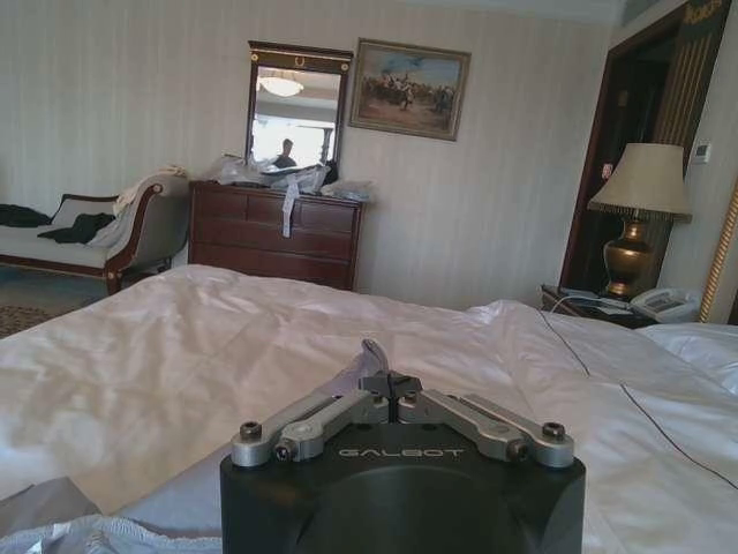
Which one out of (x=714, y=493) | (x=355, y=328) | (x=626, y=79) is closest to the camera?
(x=714, y=493)

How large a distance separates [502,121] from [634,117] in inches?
35.00

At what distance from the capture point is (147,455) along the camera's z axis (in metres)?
0.585

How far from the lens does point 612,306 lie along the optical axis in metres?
1.990

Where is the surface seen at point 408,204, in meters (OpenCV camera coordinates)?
(0.351, -0.578, 3.485)

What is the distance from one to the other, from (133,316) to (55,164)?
128.47 inches

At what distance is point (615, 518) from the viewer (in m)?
0.535

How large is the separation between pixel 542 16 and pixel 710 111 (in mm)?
1590

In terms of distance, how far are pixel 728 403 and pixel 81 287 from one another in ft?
12.008

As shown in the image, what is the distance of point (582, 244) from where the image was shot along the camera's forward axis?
333.1cm

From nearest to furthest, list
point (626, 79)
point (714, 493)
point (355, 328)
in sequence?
point (714, 493) < point (355, 328) < point (626, 79)

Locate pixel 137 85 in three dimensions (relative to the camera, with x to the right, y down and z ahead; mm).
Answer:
(-1711, -1472, 3400)

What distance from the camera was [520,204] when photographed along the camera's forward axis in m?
3.441

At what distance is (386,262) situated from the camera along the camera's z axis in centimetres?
357.9

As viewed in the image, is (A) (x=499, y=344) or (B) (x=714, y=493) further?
(A) (x=499, y=344)

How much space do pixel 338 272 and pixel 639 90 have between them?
242.1cm

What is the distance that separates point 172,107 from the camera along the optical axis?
3.420 meters

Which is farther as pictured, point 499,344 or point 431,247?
point 431,247

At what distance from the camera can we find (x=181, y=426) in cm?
65.7

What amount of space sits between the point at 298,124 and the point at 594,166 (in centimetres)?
218.6

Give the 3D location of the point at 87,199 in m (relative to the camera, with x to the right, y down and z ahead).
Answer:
(-2.174, -0.636, 3.528)

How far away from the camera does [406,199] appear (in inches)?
136.92

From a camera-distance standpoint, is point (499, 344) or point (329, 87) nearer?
point (499, 344)
